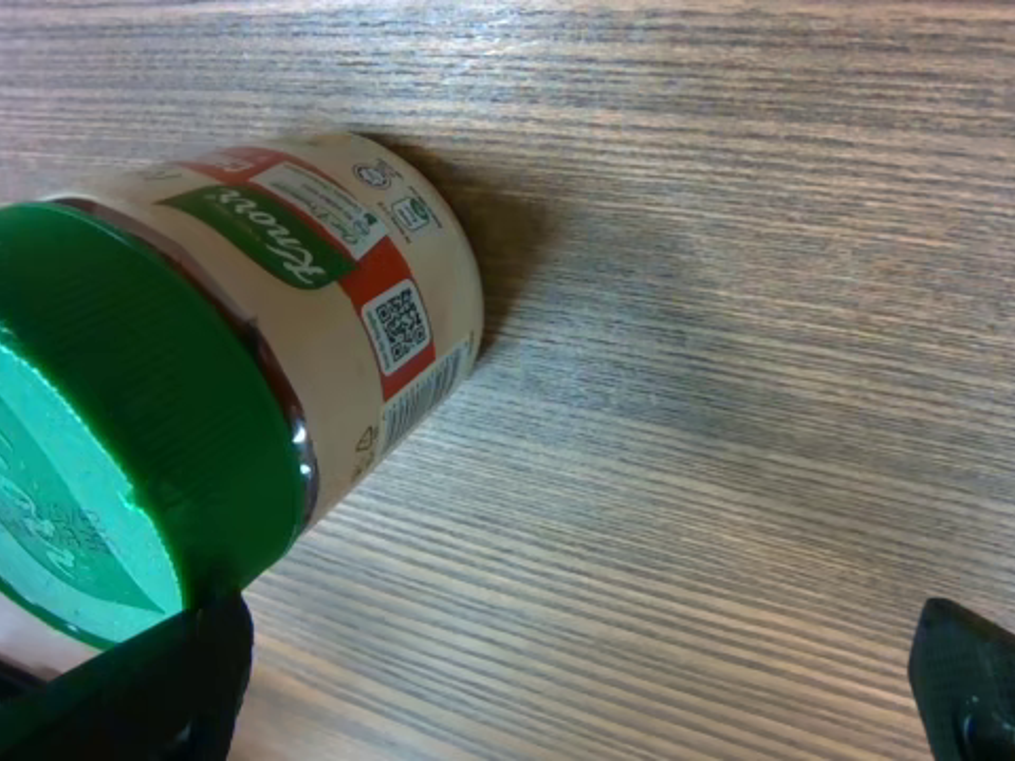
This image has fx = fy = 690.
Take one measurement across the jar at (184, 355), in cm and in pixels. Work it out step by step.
Actual size ≈ 6.1 cm
Opposite edges: (126, 174), (256, 574)
Size in the image = √((256 − 126)² + (574 − 174)²) = 421 px
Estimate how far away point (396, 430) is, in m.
0.123
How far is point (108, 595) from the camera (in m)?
0.097
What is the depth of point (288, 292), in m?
0.100
